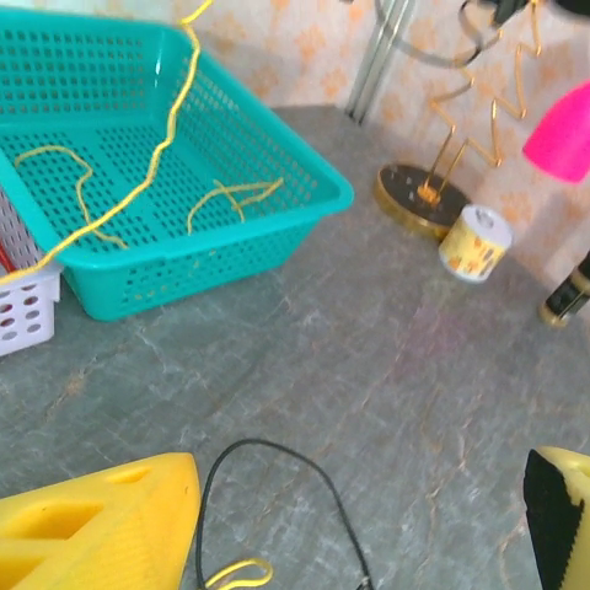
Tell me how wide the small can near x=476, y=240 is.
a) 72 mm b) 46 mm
a)
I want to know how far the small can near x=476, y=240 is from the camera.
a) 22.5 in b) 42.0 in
a)
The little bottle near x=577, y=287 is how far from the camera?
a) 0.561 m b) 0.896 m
a)
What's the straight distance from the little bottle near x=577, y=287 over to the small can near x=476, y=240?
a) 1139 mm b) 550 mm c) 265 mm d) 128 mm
d)
